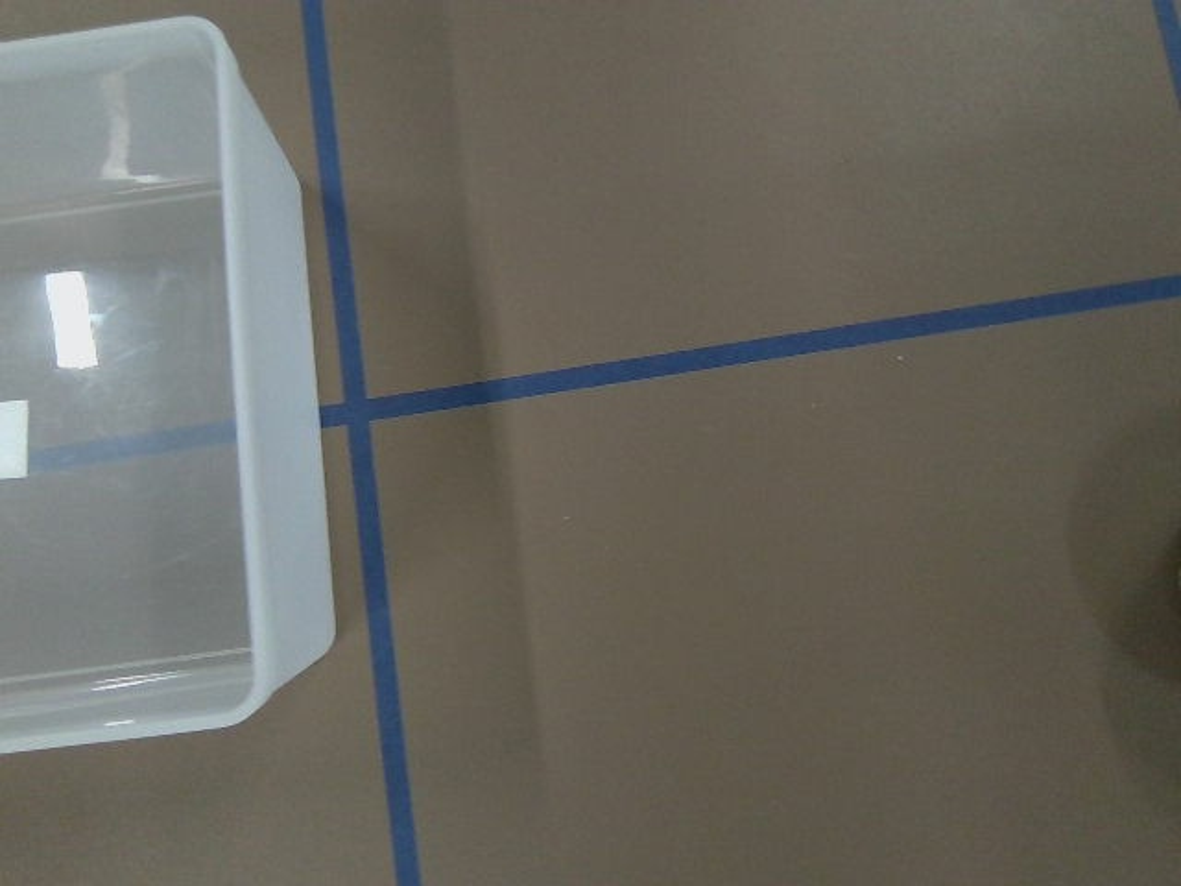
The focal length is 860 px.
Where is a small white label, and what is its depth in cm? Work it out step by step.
Pixel: (13, 414)
Endpoints: (14, 401), (14, 477)
Size in the image = 477 − 401 = 76 px
True size ≈ 3.2 cm
Depth = focal length × true size ÷ size in the image = 860 × 3.2 ÷ 76 = 36.2 cm
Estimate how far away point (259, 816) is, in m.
0.351
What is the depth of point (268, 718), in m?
0.355
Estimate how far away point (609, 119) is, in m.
0.382
